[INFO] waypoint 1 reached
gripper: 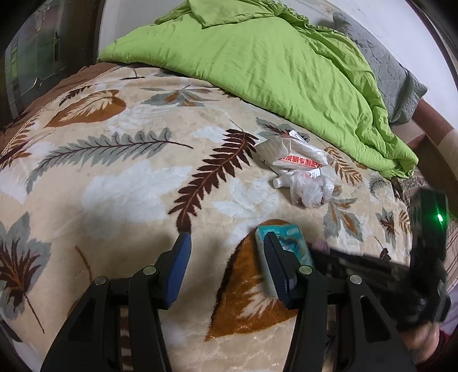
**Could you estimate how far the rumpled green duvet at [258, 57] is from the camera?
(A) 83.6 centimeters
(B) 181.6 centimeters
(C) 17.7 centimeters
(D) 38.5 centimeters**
D

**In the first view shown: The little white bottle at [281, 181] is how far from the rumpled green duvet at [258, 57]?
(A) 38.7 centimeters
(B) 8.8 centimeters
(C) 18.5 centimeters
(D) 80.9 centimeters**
A

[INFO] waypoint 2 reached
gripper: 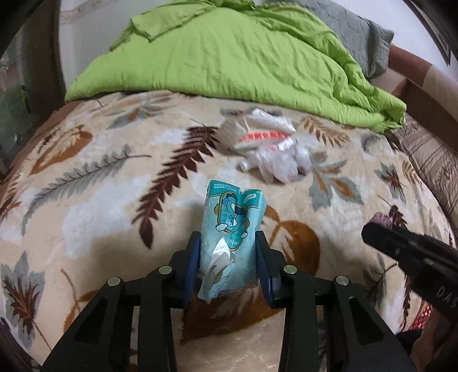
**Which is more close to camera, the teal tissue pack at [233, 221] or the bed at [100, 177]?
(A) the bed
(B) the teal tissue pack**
B

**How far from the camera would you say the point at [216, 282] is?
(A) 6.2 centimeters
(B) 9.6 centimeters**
B

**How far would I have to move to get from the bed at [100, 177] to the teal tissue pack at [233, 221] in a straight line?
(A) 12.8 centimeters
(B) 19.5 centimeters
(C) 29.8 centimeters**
B

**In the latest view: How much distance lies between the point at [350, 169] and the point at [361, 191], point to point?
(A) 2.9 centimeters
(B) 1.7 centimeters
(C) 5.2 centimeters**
C

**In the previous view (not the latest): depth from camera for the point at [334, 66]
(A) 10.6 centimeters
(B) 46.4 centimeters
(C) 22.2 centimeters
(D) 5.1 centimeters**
B

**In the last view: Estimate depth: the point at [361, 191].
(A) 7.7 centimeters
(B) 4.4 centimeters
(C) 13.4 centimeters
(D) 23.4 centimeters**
D

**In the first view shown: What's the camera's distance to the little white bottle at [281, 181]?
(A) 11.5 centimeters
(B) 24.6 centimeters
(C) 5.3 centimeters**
B

